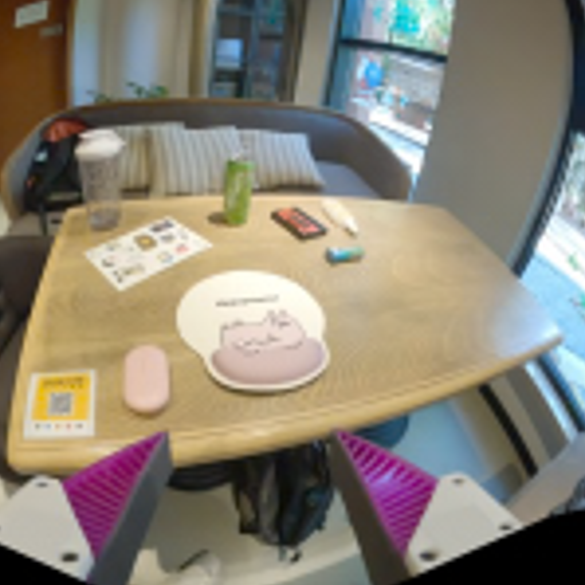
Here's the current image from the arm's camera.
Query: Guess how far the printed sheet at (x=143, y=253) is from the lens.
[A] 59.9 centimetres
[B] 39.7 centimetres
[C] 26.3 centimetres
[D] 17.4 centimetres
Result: A
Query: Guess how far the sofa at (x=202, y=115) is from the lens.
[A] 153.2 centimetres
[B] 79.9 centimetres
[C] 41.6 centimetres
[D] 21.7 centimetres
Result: A
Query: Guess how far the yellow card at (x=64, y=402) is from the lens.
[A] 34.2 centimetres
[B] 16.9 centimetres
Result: A
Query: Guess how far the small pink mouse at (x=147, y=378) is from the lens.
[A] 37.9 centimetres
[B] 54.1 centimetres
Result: A
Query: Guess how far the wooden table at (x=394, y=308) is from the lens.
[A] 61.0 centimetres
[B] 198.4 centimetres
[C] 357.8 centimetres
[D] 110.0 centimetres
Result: A
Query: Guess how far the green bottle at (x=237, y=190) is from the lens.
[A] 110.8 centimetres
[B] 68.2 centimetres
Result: B
